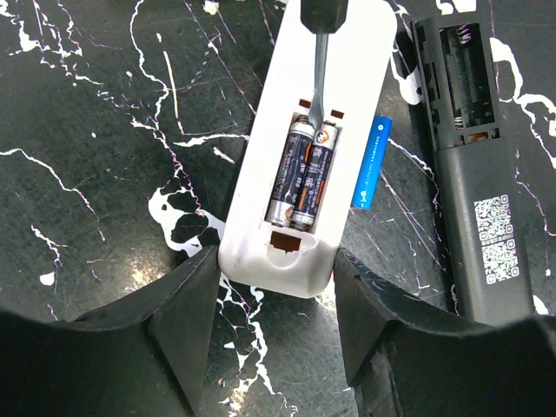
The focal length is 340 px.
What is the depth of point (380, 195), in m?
0.165
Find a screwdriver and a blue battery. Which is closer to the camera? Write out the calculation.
Screwdriver: pixel (323, 16), depth ~ 9.4 cm
Blue battery: pixel (375, 149), depth ~ 15.3 cm
Depths: 9.4 < 15.3
Answer: screwdriver
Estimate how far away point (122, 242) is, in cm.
14.6
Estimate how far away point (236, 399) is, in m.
0.158
